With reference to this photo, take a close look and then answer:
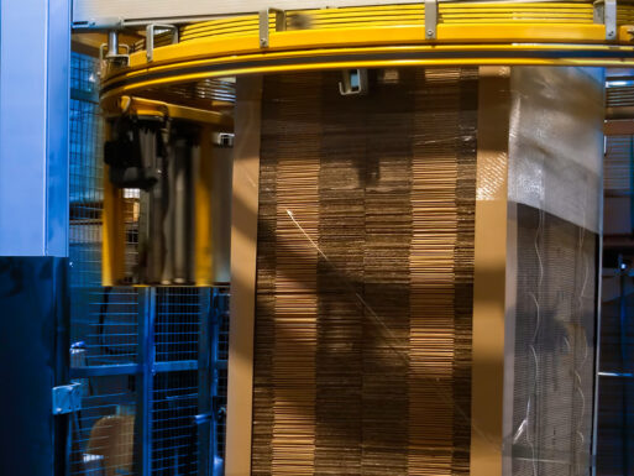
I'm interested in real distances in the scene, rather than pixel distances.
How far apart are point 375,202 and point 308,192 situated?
435 millimetres

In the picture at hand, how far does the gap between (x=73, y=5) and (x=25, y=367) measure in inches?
101

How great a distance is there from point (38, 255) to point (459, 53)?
3.58 meters

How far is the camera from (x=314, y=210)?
7161mm

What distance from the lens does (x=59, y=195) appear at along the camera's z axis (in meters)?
8.63

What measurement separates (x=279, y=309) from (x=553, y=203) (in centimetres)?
180

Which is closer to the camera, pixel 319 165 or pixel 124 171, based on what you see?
pixel 319 165

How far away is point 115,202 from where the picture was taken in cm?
875

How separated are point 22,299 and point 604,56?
4253 mm

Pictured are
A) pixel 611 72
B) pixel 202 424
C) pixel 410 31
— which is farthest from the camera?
pixel 202 424

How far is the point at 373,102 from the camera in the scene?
7.08m

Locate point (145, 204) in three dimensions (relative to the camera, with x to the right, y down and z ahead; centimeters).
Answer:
(-124, -24, 854)

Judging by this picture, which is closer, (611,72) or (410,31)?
(410,31)

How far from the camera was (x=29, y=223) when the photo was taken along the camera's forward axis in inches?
335

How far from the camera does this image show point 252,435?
24.1 ft

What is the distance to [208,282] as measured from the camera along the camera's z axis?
8.91 meters

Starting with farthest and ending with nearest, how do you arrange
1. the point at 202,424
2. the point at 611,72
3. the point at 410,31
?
the point at 202,424 > the point at 611,72 > the point at 410,31

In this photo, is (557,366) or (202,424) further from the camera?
(202,424)

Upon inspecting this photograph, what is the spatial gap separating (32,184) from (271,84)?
7.20 ft

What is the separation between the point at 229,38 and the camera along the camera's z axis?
22.9 feet

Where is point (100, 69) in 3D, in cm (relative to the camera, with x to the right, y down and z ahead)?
(-153, -119, 836)

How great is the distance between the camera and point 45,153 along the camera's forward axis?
850 cm

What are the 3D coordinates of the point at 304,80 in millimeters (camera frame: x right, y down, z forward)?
(-75, -961, 7233)
